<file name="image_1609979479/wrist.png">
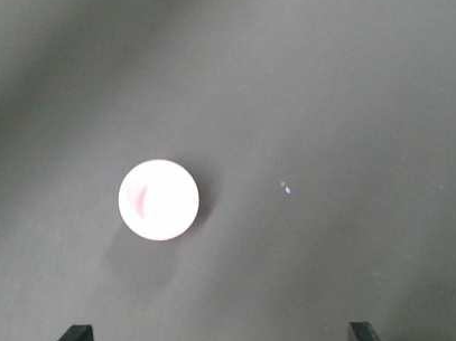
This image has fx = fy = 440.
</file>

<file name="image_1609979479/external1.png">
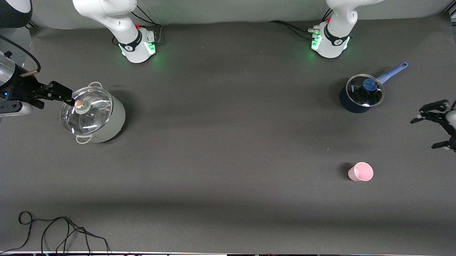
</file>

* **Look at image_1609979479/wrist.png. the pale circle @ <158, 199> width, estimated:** 7.9 cm.
